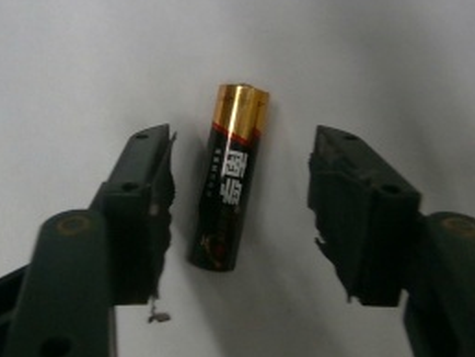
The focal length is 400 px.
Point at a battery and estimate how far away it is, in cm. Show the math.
Position in the image: (242, 100)
Edges: (209, 269), (246, 85)
Span in pixels = √((246 - 209)² + (269 - 85)²) = 188 px
Real span ≈ 5.0 cm
Distance = focal length × real span / span in pixels = 400 × 5.0 / 188 = 10.6 cm
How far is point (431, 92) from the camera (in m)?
0.119
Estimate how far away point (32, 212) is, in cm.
11.9
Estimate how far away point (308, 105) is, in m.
0.119
